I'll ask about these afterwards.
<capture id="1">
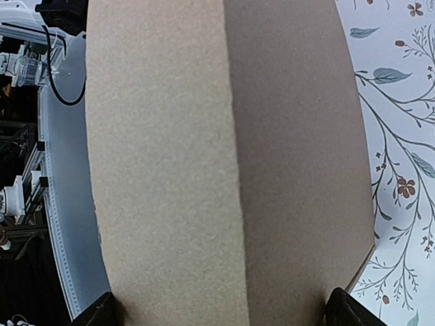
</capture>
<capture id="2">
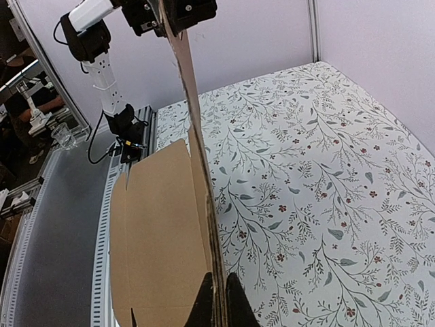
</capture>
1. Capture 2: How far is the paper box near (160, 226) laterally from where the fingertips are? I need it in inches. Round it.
left: 5
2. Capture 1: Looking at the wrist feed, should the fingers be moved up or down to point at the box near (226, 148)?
up
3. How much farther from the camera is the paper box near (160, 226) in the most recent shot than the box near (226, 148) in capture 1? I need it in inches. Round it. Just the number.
15
